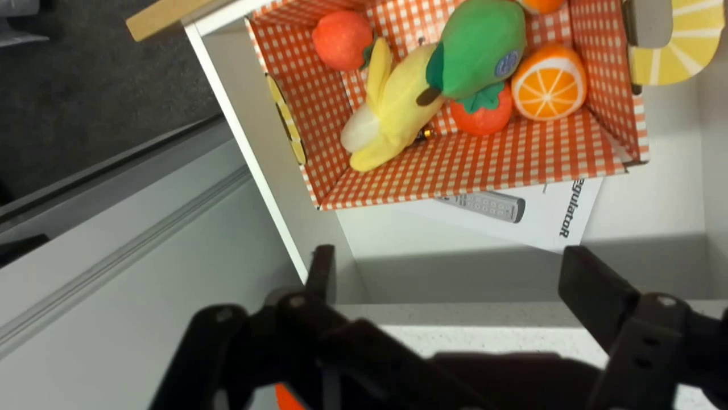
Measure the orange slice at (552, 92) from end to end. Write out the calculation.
Real size ≈ 5.5 cm
Opposite edges: (533, 52), (564, 117)
Size in the image = √((564 − 533)² + (117 − 52)²) = 72 px
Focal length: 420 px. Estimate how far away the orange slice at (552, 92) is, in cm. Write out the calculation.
Depth = focal length × real size ÷ size in the image = 420 × 5.5 ÷ 72 = 32.1 cm
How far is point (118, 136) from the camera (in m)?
1.75
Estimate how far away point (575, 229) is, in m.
0.39
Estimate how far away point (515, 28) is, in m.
0.29
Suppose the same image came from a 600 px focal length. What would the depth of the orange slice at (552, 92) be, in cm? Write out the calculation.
Depth = focal length × real size ÷ size in the image = 600 × 5.5 ÷ 72 = 45.8 cm
